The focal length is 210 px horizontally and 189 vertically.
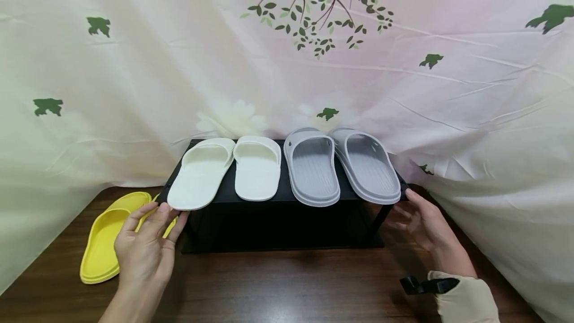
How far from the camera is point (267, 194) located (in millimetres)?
363

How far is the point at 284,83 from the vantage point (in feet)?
1.426

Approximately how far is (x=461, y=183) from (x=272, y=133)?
46.1 cm

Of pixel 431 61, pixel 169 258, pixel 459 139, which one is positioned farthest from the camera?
pixel 459 139

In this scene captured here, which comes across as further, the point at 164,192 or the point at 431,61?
the point at 431,61

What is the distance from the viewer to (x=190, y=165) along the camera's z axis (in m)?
0.417

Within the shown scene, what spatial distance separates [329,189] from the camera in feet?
1.184

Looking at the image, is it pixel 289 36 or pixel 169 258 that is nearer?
pixel 169 258

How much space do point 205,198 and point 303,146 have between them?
26.1 cm

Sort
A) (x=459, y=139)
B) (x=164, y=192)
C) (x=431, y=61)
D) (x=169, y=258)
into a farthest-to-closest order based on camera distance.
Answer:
(x=459, y=139), (x=431, y=61), (x=164, y=192), (x=169, y=258)

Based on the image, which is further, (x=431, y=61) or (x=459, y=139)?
(x=459, y=139)

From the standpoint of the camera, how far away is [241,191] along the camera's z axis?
359 millimetres

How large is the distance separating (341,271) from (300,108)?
16.06 inches

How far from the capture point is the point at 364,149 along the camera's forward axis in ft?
1.599

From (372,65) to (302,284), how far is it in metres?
0.511

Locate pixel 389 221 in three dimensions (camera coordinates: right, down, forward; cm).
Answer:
(24.1, 15.1, 47.1)

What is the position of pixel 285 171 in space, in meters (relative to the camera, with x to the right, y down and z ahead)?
(0.003, 0.022, 0.425)

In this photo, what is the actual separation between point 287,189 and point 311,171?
0.064 meters

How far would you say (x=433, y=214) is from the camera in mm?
351

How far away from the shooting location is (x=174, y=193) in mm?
350

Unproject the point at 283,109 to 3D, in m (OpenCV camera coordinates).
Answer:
(0.000, -0.135, 0.489)

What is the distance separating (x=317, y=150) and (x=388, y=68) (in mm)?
239

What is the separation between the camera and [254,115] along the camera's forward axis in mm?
499
